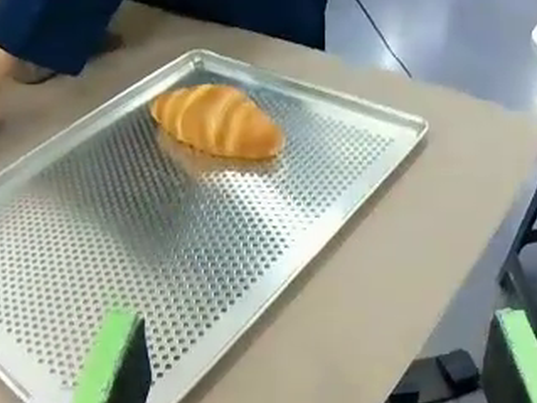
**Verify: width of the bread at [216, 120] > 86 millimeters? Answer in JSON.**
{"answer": false}

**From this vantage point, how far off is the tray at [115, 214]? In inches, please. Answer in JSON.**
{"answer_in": 19.4}

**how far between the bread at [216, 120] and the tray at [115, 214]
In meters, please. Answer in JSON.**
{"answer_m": 0.121}

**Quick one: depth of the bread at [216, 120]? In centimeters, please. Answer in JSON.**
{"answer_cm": 53.4}

